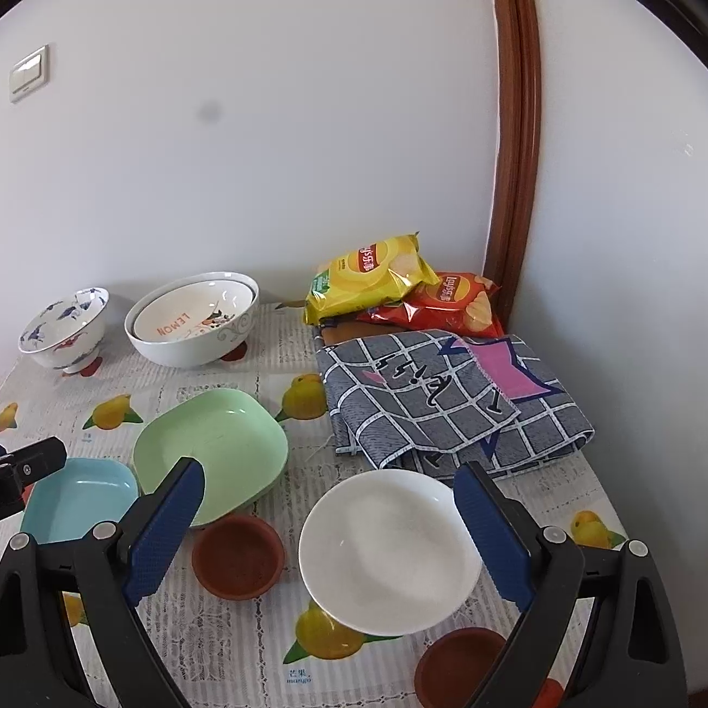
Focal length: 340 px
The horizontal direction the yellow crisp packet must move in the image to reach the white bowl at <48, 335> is left.
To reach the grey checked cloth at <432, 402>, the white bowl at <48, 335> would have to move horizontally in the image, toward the right.
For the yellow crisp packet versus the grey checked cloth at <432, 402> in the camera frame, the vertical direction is up.
